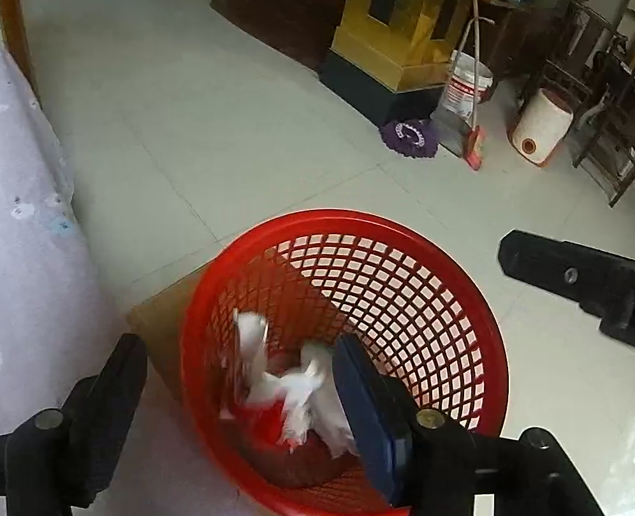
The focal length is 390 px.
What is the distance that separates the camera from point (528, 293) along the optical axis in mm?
1406

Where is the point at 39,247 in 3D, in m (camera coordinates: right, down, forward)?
(-0.193, -0.006, 0.225)

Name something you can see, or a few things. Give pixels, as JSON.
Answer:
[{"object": "red mesh basket", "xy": [422, 275]}]

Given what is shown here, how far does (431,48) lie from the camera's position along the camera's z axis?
1604mm

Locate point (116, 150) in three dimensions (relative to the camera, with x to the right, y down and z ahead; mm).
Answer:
(-766, -416, 1329)

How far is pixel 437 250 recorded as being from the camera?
279 mm

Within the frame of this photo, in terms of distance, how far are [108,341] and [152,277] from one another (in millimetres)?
936

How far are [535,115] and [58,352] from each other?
239.9cm

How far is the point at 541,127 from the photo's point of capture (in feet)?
6.268

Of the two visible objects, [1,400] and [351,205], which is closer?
[1,400]

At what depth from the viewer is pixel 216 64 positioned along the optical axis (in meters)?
1.862

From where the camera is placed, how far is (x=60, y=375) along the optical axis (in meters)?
0.182

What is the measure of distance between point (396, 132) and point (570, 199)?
47.11 inches

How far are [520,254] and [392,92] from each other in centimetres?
172.4

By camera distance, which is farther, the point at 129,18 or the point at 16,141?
the point at 129,18

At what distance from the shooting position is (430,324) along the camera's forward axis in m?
0.292

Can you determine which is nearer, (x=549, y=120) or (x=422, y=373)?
(x=422, y=373)

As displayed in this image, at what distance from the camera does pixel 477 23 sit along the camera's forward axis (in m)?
1.499
